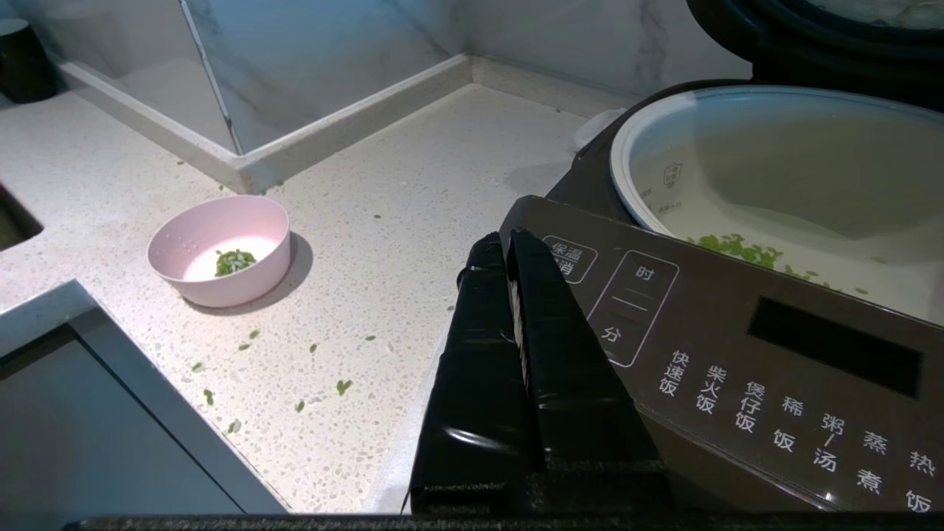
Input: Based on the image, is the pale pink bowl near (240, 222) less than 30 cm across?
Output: yep
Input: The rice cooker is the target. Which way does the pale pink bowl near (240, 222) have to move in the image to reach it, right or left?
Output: right
